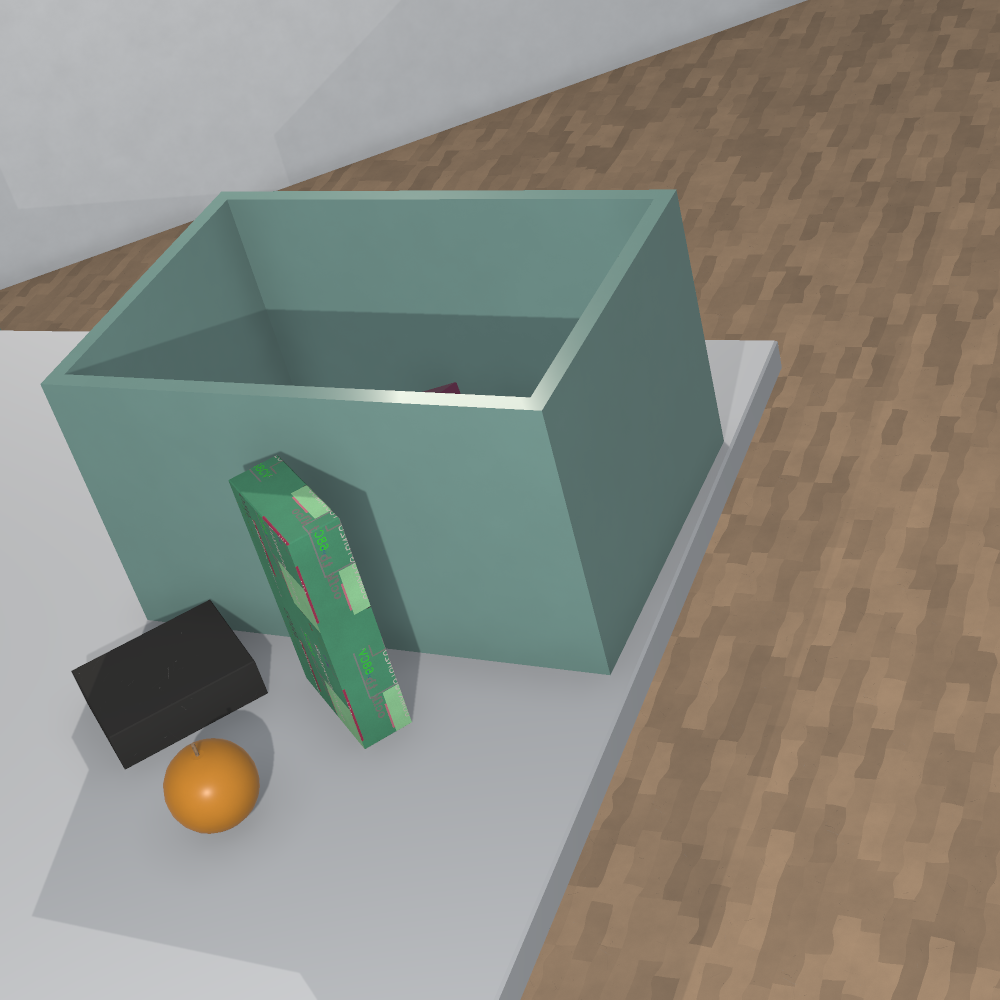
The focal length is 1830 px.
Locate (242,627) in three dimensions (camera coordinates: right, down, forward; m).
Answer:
(-0.190, 0.094, 1.353)

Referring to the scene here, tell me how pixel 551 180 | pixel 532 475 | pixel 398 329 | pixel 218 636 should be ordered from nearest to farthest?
pixel 532 475 < pixel 218 636 < pixel 398 329 < pixel 551 180

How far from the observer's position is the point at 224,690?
127.3 cm

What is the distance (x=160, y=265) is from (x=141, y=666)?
0.300 m

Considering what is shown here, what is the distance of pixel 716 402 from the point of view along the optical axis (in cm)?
138.5

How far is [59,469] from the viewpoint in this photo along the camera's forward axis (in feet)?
5.222

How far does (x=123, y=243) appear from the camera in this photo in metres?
3.640

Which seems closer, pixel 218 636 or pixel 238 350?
pixel 218 636

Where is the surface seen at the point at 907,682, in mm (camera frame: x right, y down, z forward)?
(492, 220, 2215)

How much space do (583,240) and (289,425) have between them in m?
0.272

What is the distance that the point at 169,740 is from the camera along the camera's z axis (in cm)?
127.0

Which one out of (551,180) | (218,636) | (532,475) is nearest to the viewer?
(532,475)

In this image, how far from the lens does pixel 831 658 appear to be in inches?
89.64

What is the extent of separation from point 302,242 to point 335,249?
29mm

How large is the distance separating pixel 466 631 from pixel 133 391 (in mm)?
277

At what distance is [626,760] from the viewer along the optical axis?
7.278 feet

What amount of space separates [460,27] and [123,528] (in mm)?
2489

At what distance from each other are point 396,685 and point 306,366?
38.8 centimetres

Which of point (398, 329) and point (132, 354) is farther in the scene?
point (398, 329)

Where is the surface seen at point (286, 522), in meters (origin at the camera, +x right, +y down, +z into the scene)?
(-0.133, 0.014, 1.138)

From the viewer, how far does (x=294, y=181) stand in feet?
12.084

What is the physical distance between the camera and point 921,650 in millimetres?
2252

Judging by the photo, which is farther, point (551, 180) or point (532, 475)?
point (551, 180)
